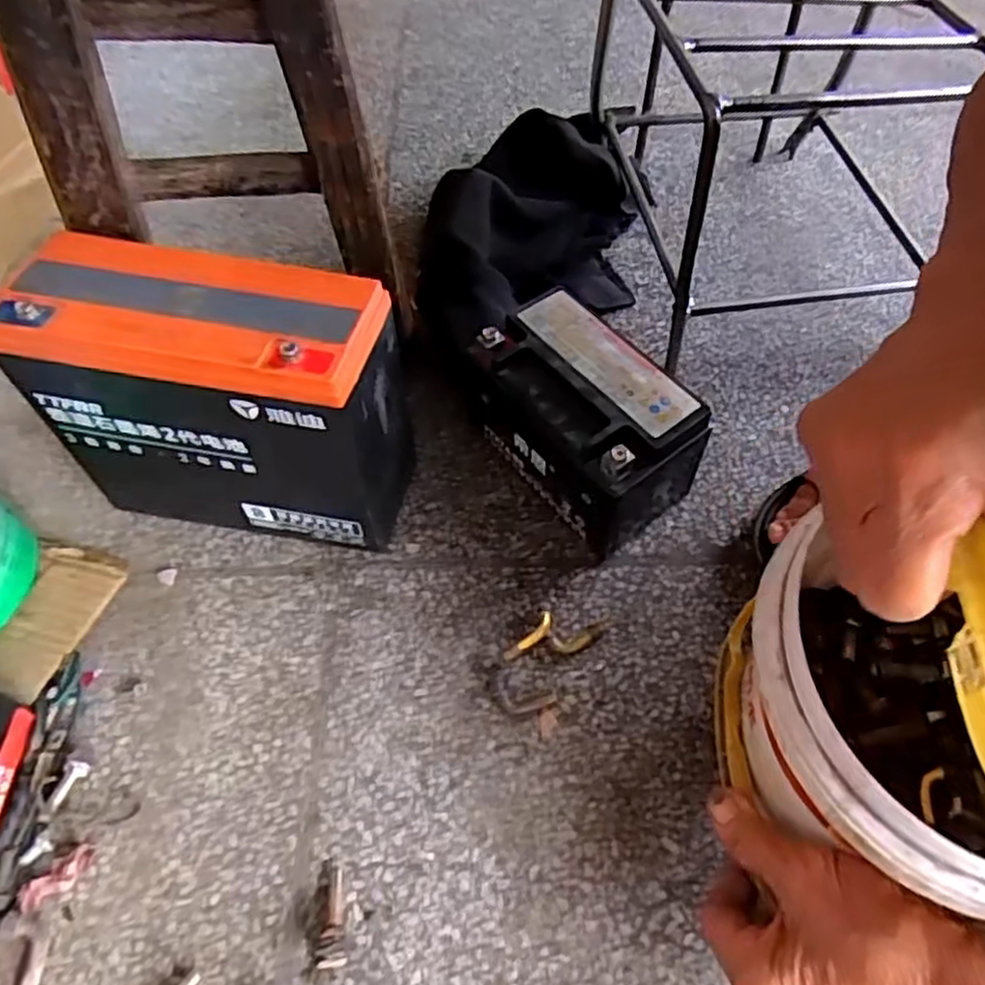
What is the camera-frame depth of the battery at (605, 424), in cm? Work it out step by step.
Edges: (509, 319), (677, 503)
Physical size parallel to the image plane ≈ 16.8 cm
Size in pixels = √((677 - 509)² + (503 - 319)²) = 249 px
Focal length ≈ 740 px
Distance from the camera = focal length × physical size / size in pixels = 740 × 16.8 / 249 = 49.9 cm
